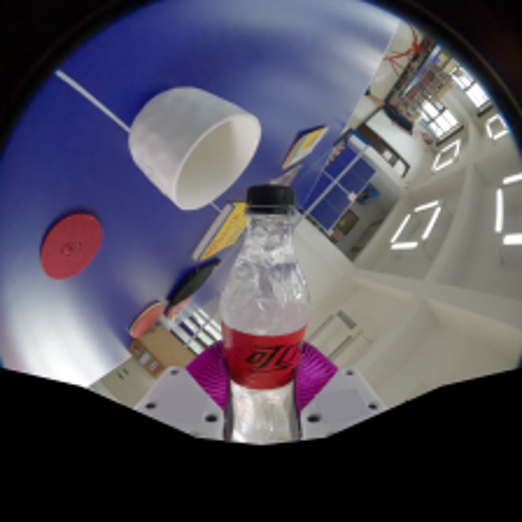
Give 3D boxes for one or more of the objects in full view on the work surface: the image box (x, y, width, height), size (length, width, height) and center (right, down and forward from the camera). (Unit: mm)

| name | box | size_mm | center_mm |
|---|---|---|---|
| white cup | [128, 89, 133, 121] | [88, 65, 87] | [-65, -104, 148] |

